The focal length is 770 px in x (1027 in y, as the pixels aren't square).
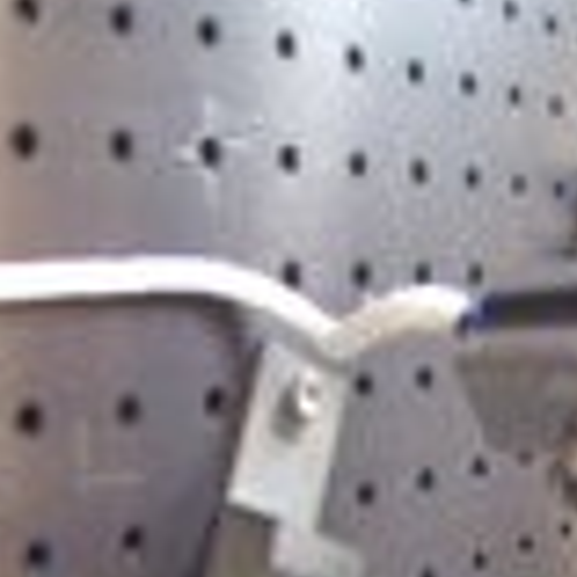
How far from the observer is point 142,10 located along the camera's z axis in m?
0.19

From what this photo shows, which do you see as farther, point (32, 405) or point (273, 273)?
point (273, 273)

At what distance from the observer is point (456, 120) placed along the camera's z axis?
0.25 m

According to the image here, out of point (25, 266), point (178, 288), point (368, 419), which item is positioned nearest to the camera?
point (25, 266)

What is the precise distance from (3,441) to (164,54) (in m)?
0.08

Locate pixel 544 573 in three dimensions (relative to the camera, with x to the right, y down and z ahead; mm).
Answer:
(95, 80, 268)

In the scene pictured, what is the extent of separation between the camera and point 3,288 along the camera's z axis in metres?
0.17

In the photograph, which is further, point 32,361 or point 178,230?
point 178,230

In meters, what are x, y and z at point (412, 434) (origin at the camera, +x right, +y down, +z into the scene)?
(0.038, 0.034, 0.233)

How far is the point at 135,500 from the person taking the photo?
0.601 feet

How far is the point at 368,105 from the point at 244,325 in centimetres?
6.5

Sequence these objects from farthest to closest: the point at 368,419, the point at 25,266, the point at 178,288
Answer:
1. the point at 368,419
2. the point at 178,288
3. the point at 25,266

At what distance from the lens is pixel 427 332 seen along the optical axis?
0.24 m

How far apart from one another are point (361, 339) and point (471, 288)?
6.8 cm

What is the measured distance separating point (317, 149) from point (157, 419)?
74 millimetres

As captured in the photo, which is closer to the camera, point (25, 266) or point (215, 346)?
point (25, 266)

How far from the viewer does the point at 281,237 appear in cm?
20.9

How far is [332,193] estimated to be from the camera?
0.22 meters

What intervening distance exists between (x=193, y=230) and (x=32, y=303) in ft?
0.14

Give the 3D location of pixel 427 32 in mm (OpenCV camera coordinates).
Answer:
(45, -63, 243)

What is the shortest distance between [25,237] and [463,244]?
141mm

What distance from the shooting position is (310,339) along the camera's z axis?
21.2 cm

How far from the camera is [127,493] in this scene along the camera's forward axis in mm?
182
